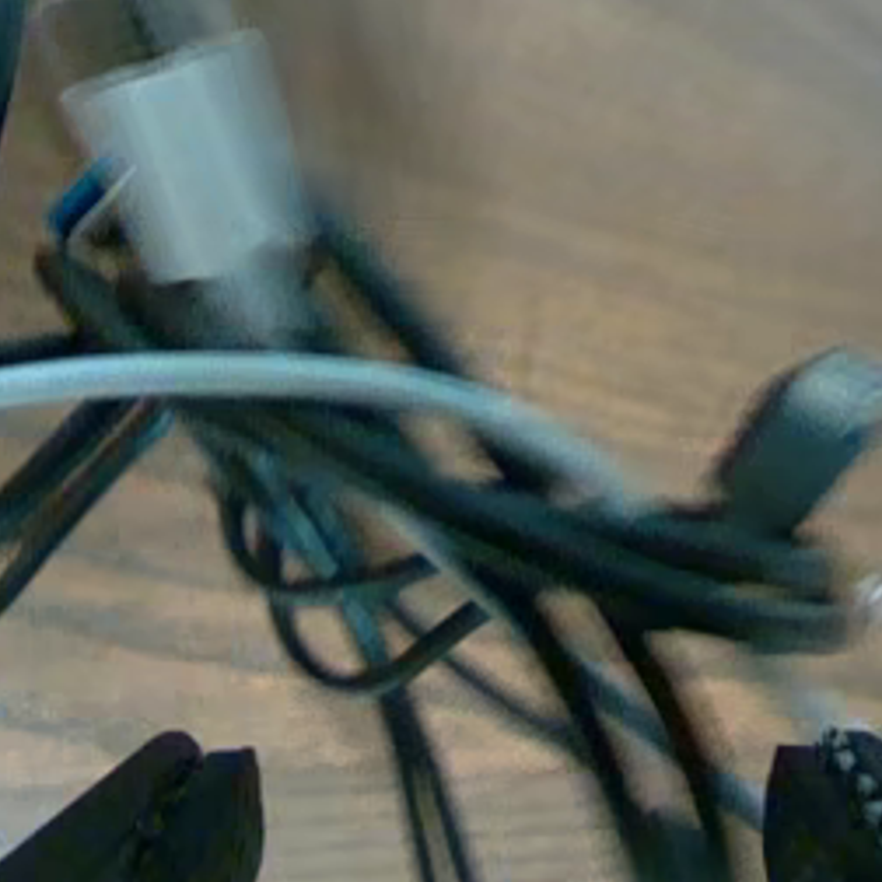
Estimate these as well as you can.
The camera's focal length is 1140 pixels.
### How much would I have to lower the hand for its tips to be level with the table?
approx. 5.2 inches

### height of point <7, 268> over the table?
approx. 0.0 inches

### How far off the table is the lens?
approx. 8.3 inches

